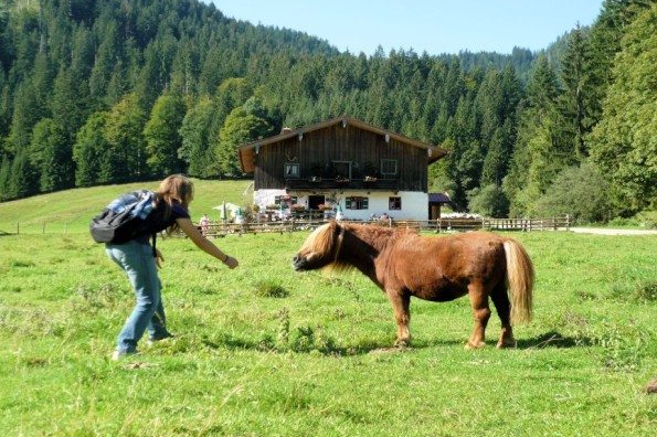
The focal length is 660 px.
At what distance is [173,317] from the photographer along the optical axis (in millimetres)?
9543

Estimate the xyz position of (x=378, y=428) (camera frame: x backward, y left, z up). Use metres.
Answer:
(-5.11, -0.39, -1.63)

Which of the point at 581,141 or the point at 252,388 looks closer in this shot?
the point at 252,388

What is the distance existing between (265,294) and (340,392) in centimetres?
835

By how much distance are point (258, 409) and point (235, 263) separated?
2.67m

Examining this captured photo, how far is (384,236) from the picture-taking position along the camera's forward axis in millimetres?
9857

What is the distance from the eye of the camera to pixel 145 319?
278 inches

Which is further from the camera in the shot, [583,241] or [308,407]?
[583,241]

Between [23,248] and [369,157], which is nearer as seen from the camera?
[23,248]

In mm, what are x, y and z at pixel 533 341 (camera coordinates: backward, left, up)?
(-9143, -2850, -1709)

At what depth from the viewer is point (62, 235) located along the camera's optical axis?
42.6 m

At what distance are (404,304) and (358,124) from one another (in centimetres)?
4170

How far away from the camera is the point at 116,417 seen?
4305 mm

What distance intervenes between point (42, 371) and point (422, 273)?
5074mm

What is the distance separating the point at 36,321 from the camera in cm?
941

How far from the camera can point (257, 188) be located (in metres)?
49.6

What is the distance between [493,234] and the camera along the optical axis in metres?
9.22

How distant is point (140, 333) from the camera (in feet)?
23.1

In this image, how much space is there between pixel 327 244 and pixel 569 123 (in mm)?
65759

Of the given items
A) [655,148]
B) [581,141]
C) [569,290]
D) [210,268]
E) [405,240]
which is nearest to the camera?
[405,240]

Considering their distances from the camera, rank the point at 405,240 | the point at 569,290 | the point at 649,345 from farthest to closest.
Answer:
1. the point at 569,290
2. the point at 405,240
3. the point at 649,345

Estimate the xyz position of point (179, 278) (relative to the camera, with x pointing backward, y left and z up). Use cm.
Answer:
(-1715, 389, -157)

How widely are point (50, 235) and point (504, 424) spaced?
41968mm
